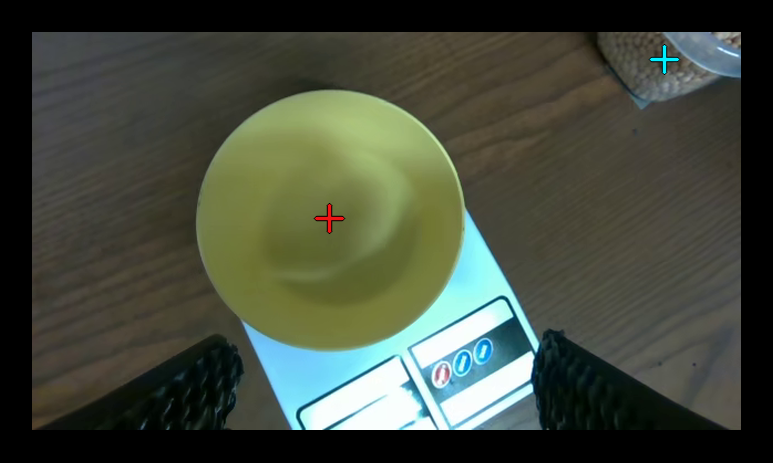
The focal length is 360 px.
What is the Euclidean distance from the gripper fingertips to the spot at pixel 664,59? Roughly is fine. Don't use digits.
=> Twenty-six centimetres
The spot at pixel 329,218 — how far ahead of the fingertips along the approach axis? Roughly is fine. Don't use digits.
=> Eleven centimetres
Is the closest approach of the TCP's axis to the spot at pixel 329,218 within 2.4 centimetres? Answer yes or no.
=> No
